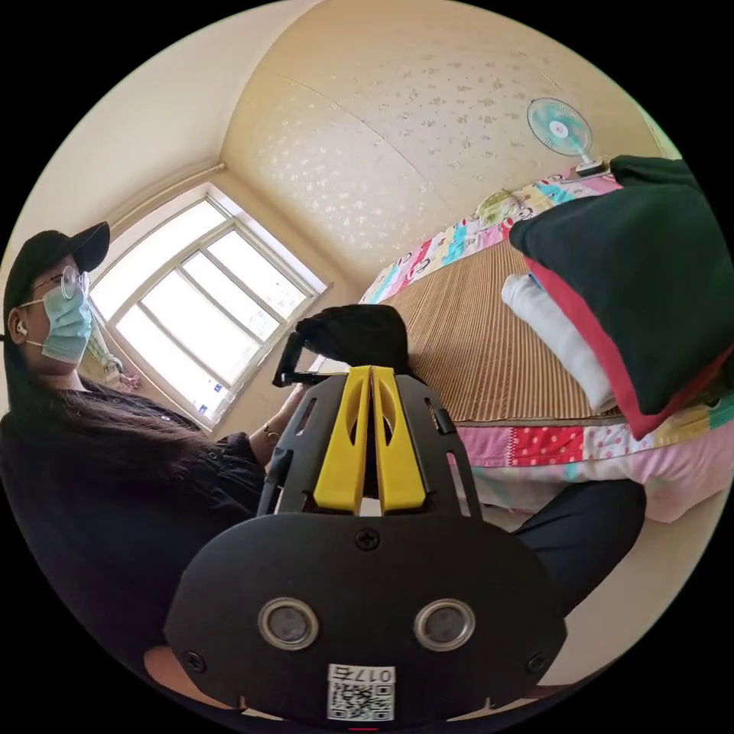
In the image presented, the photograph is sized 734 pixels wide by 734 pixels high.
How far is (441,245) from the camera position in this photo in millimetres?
1122

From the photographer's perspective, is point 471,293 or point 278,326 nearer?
point 471,293

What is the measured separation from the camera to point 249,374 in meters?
1.58

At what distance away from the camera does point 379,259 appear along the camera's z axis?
1.80m

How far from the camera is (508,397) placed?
0.940 feet

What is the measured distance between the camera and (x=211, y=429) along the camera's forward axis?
133.0cm

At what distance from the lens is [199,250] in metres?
1.45

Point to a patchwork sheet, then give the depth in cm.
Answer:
[535, 446], 21.8 cm

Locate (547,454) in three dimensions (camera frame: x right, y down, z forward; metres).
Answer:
(0.227, 0.101, 0.202)

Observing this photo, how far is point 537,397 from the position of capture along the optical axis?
248 mm

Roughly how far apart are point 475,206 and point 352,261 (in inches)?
49.73

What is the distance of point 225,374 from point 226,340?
29.1 cm

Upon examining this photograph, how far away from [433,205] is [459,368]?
1.43m

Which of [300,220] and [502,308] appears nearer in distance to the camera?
[502,308]

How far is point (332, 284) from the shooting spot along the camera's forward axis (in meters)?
2.07

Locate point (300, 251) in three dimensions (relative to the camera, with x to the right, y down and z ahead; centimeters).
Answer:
(-68.1, -125.2, 189.0)

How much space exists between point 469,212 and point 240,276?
6.596 ft
